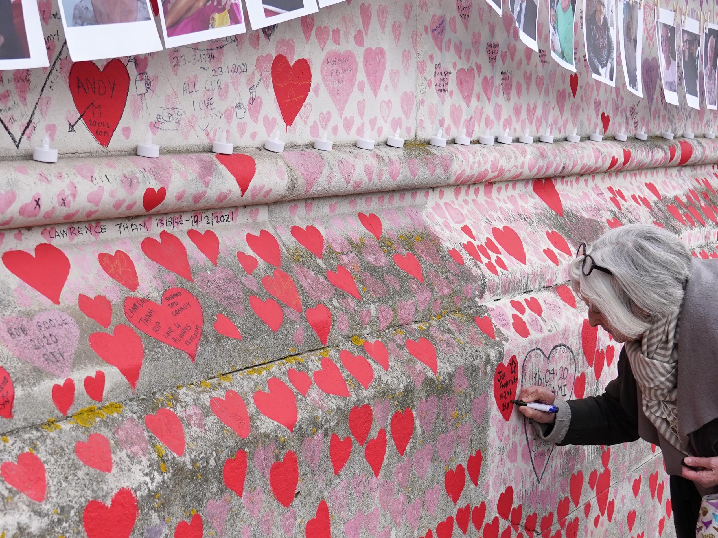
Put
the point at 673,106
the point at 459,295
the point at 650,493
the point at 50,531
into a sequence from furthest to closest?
the point at 673,106 > the point at 650,493 > the point at 459,295 > the point at 50,531

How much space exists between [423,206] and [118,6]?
1347 mm

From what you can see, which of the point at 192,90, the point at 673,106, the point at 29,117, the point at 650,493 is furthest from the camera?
the point at 673,106

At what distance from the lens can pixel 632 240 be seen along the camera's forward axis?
282cm

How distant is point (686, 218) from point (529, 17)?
5.35 feet

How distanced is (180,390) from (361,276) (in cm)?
79

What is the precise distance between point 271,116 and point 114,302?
0.80 meters

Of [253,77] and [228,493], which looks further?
[253,77]

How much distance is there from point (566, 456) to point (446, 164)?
977 millimetres

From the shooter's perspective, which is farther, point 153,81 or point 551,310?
point 551,310

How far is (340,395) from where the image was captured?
2.55 m

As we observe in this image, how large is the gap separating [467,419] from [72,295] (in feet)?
4.17

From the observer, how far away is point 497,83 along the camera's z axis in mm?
3918

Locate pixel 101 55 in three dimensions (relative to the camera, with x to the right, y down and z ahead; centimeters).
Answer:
(-49, -40, 217)

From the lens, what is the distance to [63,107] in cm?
225

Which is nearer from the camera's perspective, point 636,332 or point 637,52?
point 636,332

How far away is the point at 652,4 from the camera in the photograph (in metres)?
4.86

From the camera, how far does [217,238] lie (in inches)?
101

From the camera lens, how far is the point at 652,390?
2997mm

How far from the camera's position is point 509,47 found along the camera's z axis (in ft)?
13.2

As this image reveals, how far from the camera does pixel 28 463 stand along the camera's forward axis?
6.07 ft

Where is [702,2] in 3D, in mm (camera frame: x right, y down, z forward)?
(1629, -1261, 5804)

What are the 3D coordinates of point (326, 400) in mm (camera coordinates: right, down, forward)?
(-73, 289, 2505)
